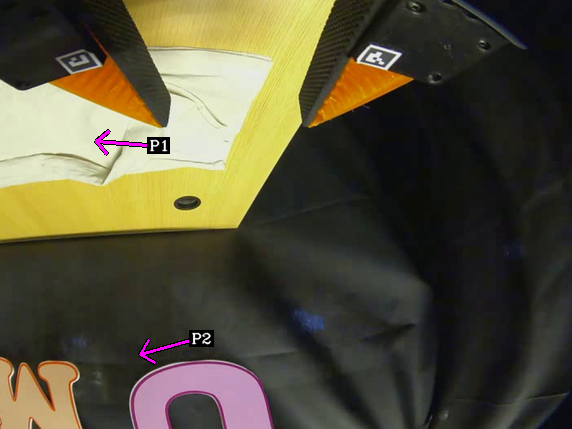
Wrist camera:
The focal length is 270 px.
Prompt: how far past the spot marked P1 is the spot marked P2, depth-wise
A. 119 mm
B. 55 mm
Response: A.

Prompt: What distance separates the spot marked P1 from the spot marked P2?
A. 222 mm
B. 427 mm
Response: B.

